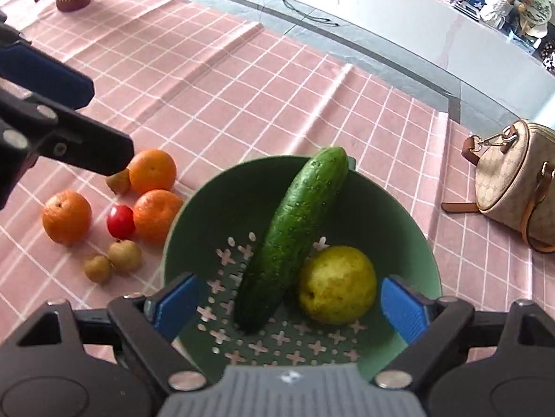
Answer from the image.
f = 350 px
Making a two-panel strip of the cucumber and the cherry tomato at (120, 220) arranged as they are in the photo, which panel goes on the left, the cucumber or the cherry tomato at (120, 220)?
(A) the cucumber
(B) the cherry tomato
B
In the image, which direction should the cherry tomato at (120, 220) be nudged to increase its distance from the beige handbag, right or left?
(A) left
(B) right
A
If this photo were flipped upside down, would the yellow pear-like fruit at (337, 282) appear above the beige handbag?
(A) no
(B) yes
B
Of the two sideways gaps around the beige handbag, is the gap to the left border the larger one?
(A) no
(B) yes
B
